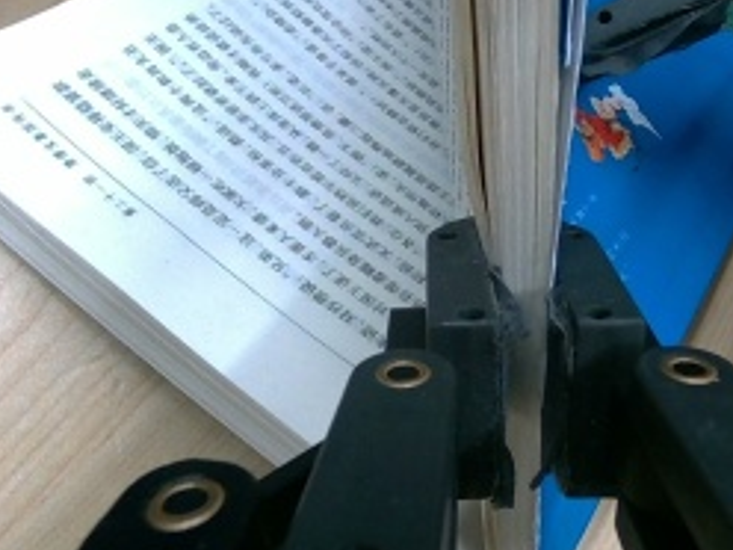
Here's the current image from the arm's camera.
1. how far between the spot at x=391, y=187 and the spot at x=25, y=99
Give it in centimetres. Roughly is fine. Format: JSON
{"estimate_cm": 10}
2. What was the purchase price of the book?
The photo cannot show that.
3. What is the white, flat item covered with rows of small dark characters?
It is a printed page of an open book.
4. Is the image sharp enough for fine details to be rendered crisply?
No, the image is rather soft and low in resolution, so fine details are blurred.
